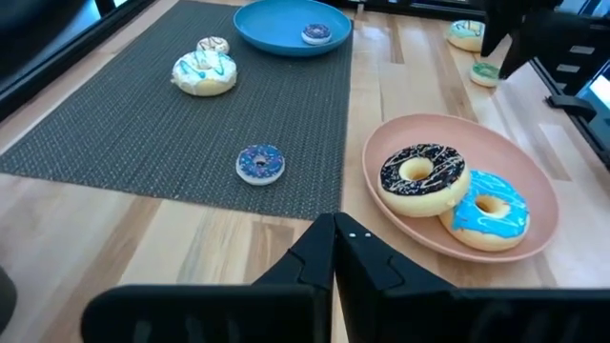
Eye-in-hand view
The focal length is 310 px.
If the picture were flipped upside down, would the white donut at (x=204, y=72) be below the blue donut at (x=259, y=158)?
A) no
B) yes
B) yes
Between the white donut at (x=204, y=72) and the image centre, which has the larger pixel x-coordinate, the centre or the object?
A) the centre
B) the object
A) the centre
